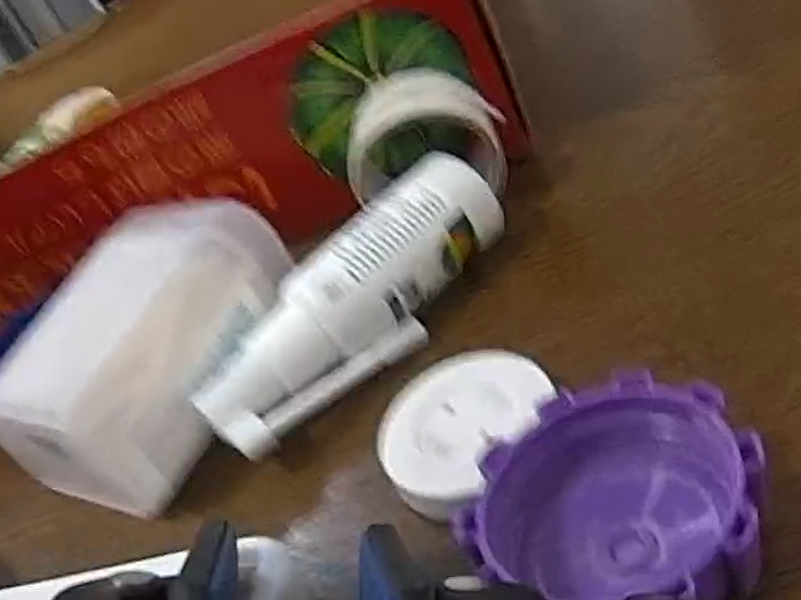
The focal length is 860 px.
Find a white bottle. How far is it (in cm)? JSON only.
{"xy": [341, 324], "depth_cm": 20.9}
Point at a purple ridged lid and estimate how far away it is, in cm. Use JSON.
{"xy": [630, 490], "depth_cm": 14.0}
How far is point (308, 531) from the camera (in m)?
0.19
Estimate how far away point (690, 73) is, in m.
0.25
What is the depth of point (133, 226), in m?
0.26
